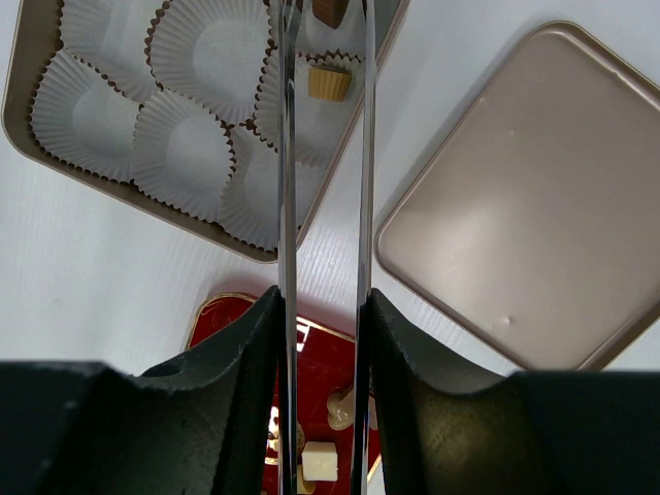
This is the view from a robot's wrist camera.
<question>whats the distance gripper tips -> the red tray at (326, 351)
Report lengths in centimetres.</question>
<answer>16.7cm</answer>
